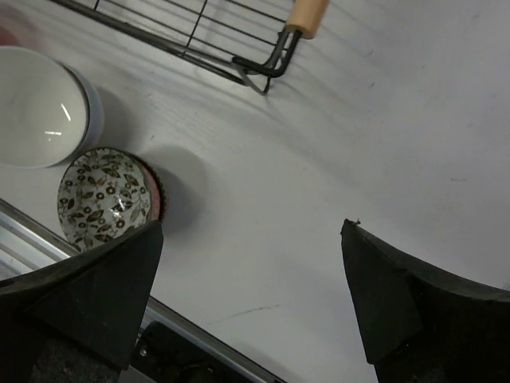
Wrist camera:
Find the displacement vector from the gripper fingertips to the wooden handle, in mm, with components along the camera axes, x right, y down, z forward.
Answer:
(30, -115, 26)
